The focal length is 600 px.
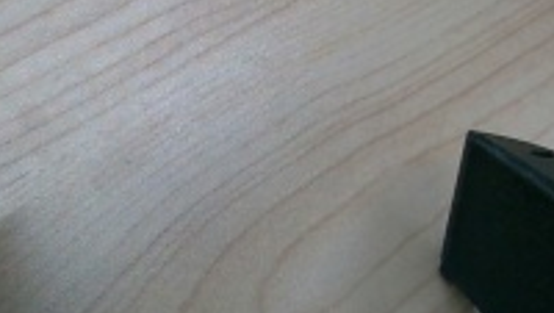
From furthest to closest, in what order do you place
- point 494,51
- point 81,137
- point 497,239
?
point 494,51
point 81,137
point 497,239

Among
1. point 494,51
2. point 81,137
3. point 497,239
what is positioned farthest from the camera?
point 494,51

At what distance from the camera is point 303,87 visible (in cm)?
12.2

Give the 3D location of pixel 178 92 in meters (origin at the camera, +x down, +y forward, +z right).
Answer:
(-0.012, 0.117, -0.019)

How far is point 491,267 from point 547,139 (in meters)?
0.04

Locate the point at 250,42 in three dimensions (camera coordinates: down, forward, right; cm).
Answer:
(-2.3, 12.5, -0.6)

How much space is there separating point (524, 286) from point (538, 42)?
69mm

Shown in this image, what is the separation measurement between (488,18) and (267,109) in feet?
0.17

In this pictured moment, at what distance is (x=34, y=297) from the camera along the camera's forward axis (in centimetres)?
9.5

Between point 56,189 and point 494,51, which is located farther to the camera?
point 494,51

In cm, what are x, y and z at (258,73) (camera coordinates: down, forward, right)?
(-1.6, 12.2, -0.4)

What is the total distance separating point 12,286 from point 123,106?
0.04 metres

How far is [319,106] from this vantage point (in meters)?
0.12

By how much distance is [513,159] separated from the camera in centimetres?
8.7

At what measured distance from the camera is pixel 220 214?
10.7 cm

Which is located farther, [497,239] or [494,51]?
[494,51]

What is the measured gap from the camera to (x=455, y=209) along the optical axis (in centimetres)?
9.7

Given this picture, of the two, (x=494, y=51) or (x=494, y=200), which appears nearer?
(x=494, y=200)

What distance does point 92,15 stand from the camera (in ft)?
0.40

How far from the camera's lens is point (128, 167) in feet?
0.35

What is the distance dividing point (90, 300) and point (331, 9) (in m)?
0.08

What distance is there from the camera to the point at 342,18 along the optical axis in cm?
13.1
